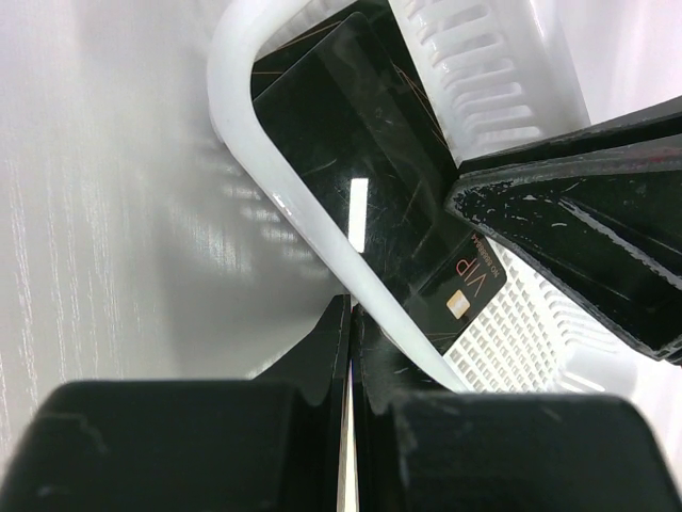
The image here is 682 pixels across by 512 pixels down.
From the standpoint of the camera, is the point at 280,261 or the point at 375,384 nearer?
the point at 375,384

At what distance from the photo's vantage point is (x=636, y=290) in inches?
5.01

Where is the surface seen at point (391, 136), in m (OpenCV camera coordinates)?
(0.015, -0.041, 0.141)

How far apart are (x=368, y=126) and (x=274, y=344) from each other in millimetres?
78

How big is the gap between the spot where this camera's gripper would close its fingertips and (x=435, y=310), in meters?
0.039

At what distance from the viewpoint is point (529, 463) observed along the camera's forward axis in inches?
1.18

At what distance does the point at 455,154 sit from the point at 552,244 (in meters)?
0.056

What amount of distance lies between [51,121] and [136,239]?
0.108 ft

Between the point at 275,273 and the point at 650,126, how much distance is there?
0.386 ft

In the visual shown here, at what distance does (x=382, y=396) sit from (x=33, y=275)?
8.7 cm

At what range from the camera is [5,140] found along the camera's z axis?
3.57 inches

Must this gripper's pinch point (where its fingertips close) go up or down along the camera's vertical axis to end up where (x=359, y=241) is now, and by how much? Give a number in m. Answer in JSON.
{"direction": "up", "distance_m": 0.024}

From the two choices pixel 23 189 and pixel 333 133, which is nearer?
pixel 23 189

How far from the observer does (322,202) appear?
5.19 inches

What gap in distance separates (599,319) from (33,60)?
0.168 metres

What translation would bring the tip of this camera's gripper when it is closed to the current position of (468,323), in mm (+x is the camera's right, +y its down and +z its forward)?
(52, 10, 33)

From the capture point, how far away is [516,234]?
0.141 metres

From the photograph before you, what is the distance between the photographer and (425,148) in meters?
0.150

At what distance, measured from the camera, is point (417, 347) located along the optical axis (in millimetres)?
143

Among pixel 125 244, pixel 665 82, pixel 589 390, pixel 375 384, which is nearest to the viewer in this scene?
pixel 375 384

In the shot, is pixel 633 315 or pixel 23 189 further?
pixel 633 315

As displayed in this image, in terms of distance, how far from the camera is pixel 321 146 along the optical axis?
128mm

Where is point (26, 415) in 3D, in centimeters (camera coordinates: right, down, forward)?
(-7.9, 3.9, 10.2)

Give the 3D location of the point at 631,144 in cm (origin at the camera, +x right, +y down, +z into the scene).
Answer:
(7.9, -3.1, 11.5)

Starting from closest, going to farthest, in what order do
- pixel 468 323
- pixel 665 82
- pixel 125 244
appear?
1. pixel 125 244
2. pixel 468 323
3. pixel 665 82

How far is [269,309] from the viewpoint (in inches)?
5.33

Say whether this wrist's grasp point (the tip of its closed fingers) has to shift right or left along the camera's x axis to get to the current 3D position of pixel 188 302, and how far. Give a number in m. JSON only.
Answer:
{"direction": "left", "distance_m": 0.047}
